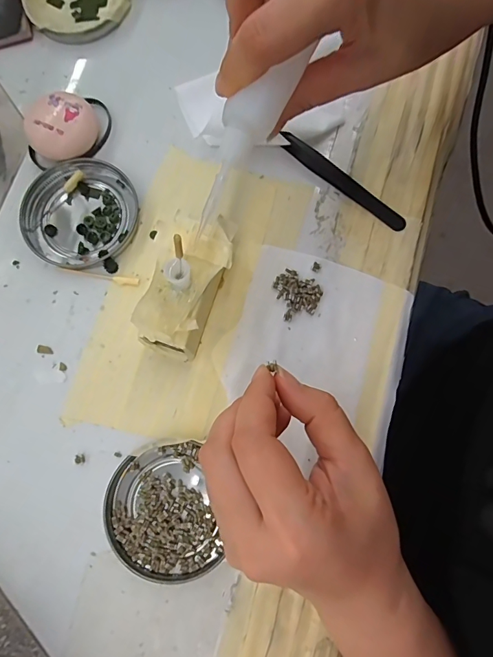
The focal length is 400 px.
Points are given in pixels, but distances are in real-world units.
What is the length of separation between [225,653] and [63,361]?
201 mm

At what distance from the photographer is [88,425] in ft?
0.839

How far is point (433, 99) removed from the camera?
0.295m

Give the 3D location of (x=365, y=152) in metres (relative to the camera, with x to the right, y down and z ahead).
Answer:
(0.084, -0.124, 0.293)

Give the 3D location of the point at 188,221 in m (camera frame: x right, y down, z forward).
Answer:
(-0.035, -0.065, 0.253)

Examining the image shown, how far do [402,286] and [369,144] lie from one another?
10.6 centimetres

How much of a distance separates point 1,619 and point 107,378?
0.478 feet

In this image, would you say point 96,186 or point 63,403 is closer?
point 63,403

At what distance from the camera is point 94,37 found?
0.323 metres

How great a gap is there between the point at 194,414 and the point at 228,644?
13.2cm

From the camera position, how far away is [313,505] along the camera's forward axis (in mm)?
150

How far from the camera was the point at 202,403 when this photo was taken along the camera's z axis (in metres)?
0.254

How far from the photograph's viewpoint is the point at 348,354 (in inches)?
10.12

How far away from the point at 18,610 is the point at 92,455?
3.81 inches

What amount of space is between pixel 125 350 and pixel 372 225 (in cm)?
18.7

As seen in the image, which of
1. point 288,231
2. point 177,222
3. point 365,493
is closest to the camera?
point 365,493

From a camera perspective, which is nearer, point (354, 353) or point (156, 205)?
point (354, 353)

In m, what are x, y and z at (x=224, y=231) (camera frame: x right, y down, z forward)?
(-0.013, -0.058, 0.249)

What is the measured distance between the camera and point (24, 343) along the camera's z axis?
0.270m

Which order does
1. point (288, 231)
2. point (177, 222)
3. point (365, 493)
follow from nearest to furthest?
point (365, 493) < point (177, 222) < point (288, 231)

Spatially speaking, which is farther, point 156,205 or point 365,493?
point 156,205

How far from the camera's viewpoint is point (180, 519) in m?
0.234

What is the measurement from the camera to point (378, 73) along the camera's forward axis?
0.201 m
